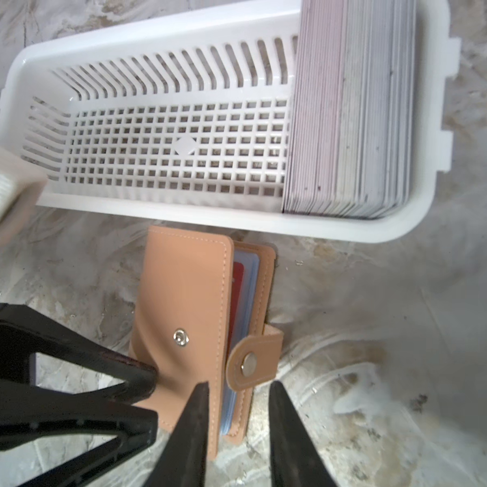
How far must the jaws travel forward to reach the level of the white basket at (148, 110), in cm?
15.7 centimeters.
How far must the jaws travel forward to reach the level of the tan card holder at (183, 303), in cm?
5.1 centimeters.
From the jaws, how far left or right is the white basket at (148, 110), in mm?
Left: 68 millimeters.
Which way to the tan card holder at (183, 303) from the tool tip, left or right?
Left.
